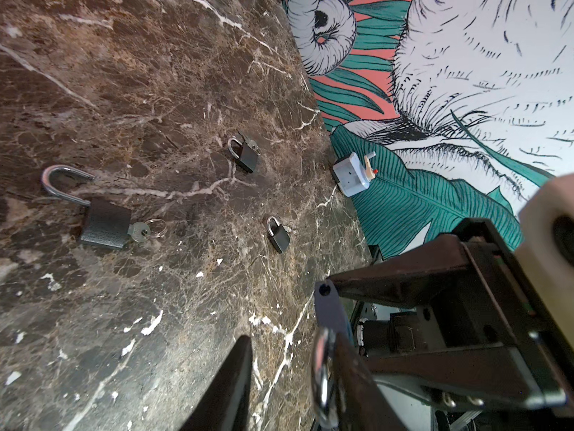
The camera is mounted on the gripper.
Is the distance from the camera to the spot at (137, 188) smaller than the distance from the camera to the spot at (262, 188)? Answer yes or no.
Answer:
Yes.
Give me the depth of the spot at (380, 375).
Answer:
About 11.7 cm.
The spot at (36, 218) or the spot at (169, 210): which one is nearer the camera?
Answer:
The spot at (36, 218).
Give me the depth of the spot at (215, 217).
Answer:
About 28.5 cm.
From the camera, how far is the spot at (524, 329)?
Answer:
About 11.0 cm.
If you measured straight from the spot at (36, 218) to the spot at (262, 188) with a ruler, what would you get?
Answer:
About 24.4 cm.
